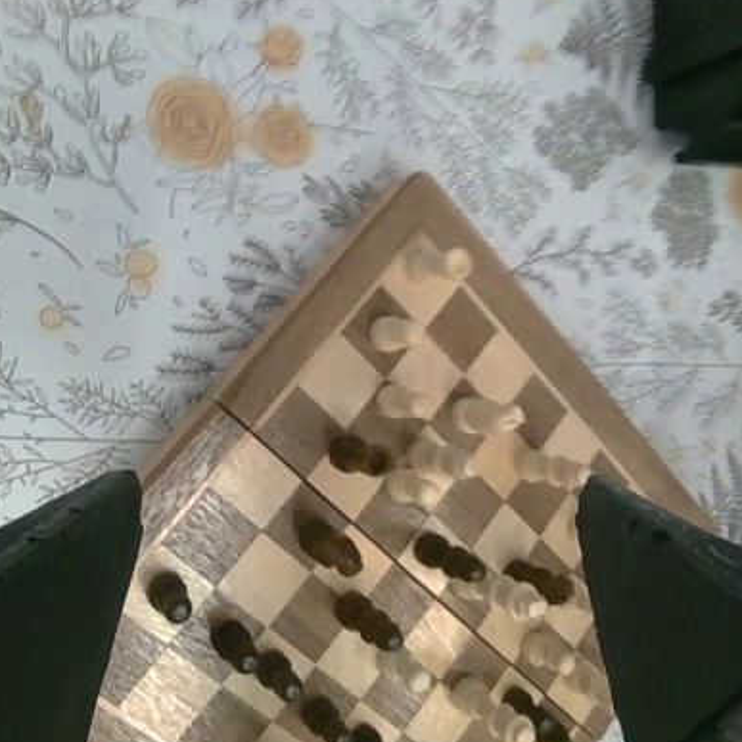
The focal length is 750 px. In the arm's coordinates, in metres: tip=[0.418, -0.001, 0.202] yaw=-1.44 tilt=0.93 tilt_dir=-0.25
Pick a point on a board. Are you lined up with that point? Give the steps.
Board: pixel (242, 464)
Going straight down, the gripper lands at: (158, 424)
Gap right in the image ≈ 0.030 m
Gap up in the image ≈ -0.016 m
Image right, in the arm's axes = (cos(yaw), sin(yaw)) = (cos(-1.44), sin(-1.44)) = (0.130, -0.991)
Image up, in the arm's axes = (-sin(yaw), cos(yaw)) = (0.991, 0.130)
Move = gap right * image right + gap up * image up = 0.030 * (0.130, -0.991) + (-0.016) * (0.991, 0.130) = (-0.012, -0.032) m
Goal = tip + move = (0.418, -0.001) + (-0.012, -0.032) = (0.406, -0.033) m
Length of the move = sqrt((-0.012)^2 + (-0.032)^2) = 0.034 m
Lined up (within 0.02 m)? 0.034 >= 0.02, so no
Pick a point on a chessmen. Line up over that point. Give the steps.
Chessmen: pixel (357, 616)
Going straight down, the gripper lands at: (158, 424)
Gap right in the image ≈ 0.078 m
Gap up in the image ≈ -0.083 m
Image right, in the arm's axes = (cos(yaw), sin(yaw)) = (cos(-1.44), sin(-1.44)) = (0.130, -0.991)
Image up, in the arm's axes = (-sin(yaw), cos(yaw)) = (0.991, 0.130)
Move = gap right * image right + gap up * image up = 0.078 * (0.130, -0.991) + (-0.083) * (0.991, 0.130) = (-0.072, -0.088) m
Goal = tip + move = (0.418, -0.001) + (-0.072, -0.088) = (0.346, -0.089) m
Length of the move = sqrt((-0.072)^2 + (-0.088)^2) = 0.114 m
Lined up before the move (within 0.02 m)? 0.114 >= 0.02, so no
